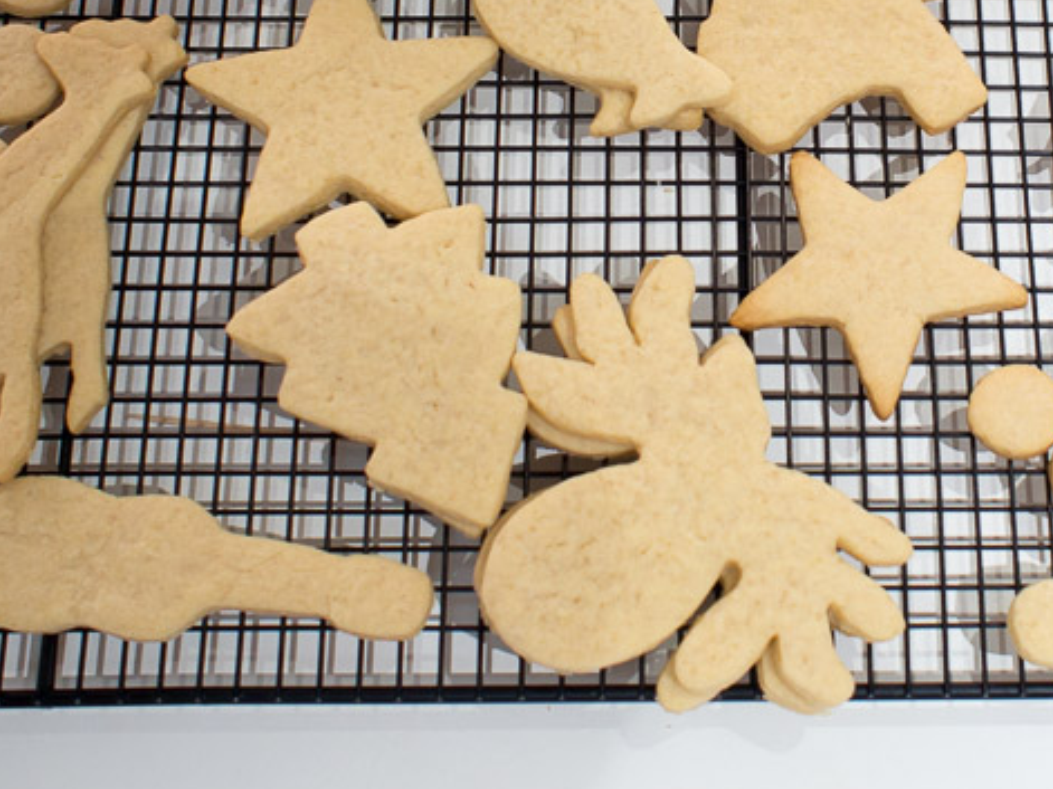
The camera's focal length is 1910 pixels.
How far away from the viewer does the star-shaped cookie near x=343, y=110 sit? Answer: 46.6cm
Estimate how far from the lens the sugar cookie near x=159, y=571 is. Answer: 44.1cm
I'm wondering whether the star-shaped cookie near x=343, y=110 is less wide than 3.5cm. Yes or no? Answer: No
